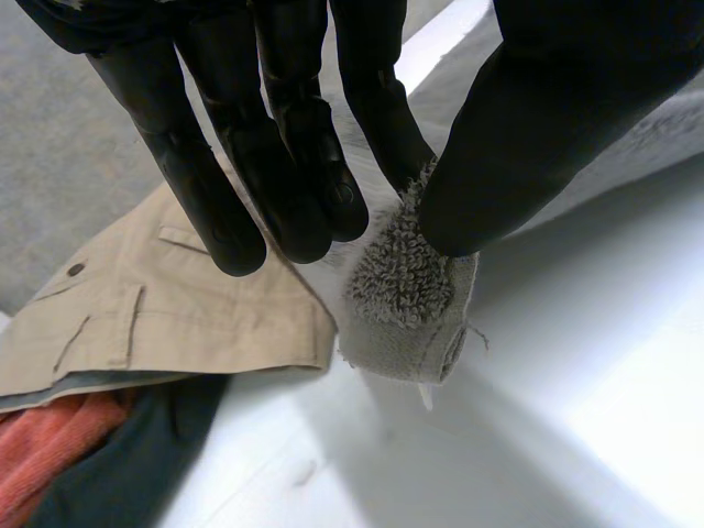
Estimate depth: point x=109, y=311. Round it.
0.28 m
how far behind point x=503, y=505, depth-wise, is point x=68, y=195? Round it.
0.46 m
what is distance of point x=402, y=422 to the camera
Round it.
0.23 m
If I'm looking through this camera, how far away is point x=234, y=364? Round it.
0.27 m
Please estimate how far point x=68, y=195 lies from point x=109, y=311. Round it.
0.46 m
From this vantage point, how far off is point x=142, y=436? Round it.
0.29 m
